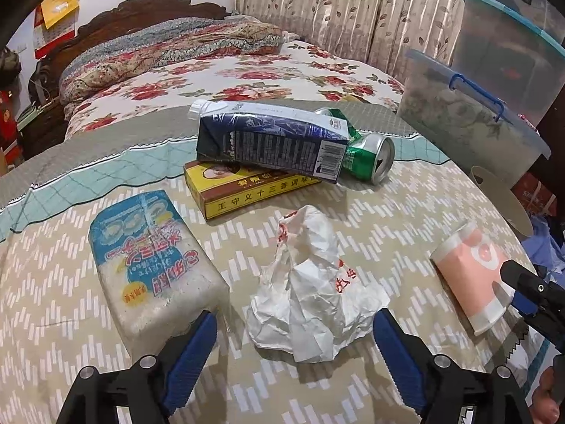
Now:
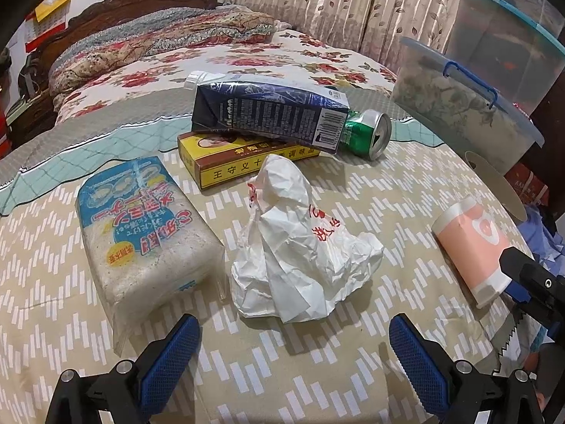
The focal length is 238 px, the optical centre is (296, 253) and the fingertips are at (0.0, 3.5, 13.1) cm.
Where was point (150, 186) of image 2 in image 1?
[158, 224]
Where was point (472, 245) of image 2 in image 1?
[470, 273]
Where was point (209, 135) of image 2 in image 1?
[213, 164]
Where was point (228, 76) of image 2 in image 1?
[230, 106]
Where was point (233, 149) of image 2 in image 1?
[237, 181]
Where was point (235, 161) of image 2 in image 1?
[238, 193]
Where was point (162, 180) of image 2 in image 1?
[170, 218]
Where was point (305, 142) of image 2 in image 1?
[306, 173]
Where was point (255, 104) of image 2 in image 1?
[256, 137]
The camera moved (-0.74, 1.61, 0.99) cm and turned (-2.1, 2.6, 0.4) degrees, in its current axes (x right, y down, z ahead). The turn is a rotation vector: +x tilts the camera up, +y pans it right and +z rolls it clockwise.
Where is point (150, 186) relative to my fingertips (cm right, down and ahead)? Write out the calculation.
Match in image 1: (158, 224)
Lens distortion: too large to triangulate
Depth by eye ~ 11.3 cm
Right of the camera ~ -8.3 cm
Down from the camera ~ -3.8 cm
From the fingertips = (right, down, depth) - fingertips = (-8.3, -3.8, 11.3) - (0.0, 3.5, 13.1) = (-8.3, -7.3, -1.8) cm
If I closed now, would that point be between the fingertips? no
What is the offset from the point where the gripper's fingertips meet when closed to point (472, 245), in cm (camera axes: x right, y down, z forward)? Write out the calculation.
Match in image 1: (470, 273)
Lens distortion: too large to triangulate
Depth by eye ~ 15.4 cm
Right of the camera ~ 14.3 cm
Down from the camera ~ -0.7 cm
From the fingertips = (right, down, depth) - fingertips = (14.3, -0.7, 15.4) - (0.0, 3.5, 13.1) = (14.3, -4.2, 2.3) cm
If I closed now, would that point be between the fingertips? no
